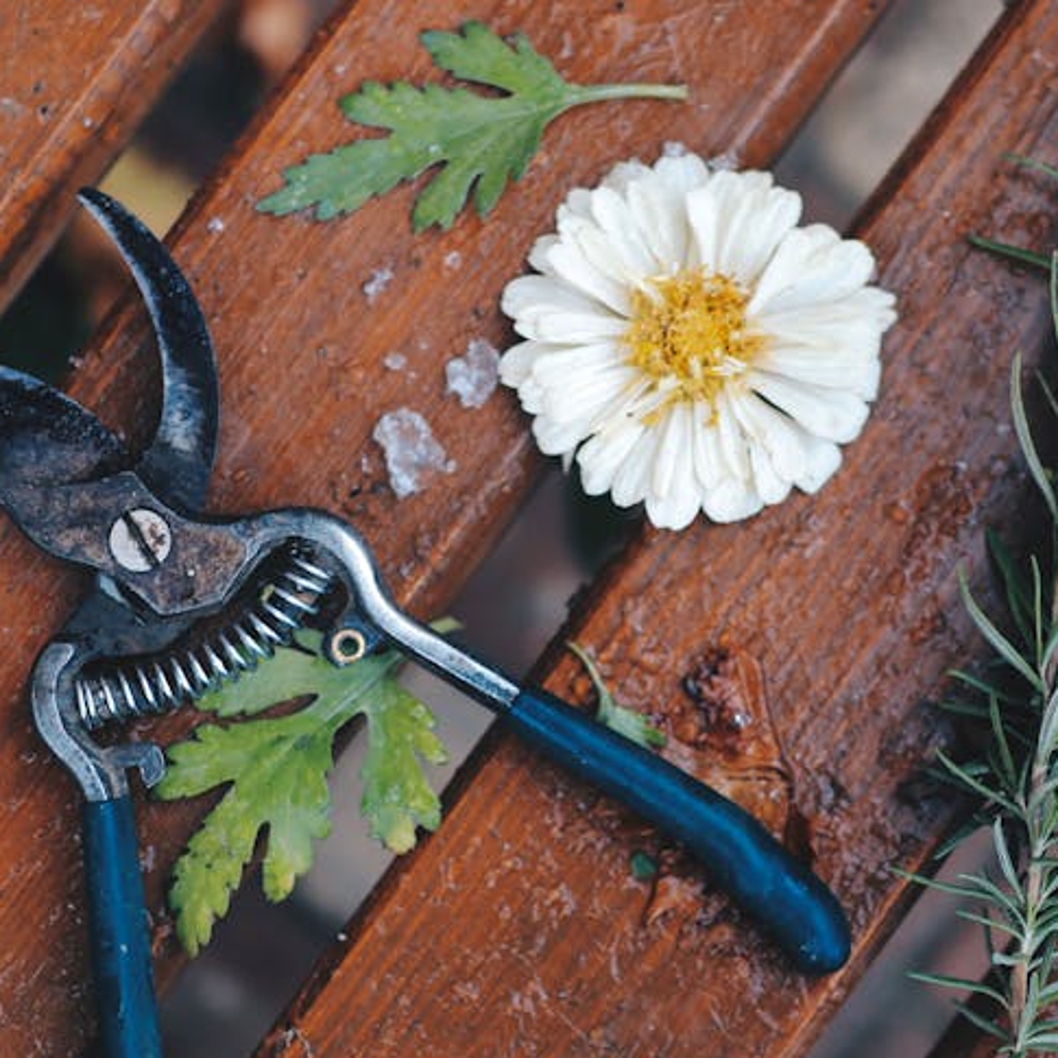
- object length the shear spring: 0.05 m.
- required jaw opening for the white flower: 0.07 m.
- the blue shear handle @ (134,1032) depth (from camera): 0.36 m.
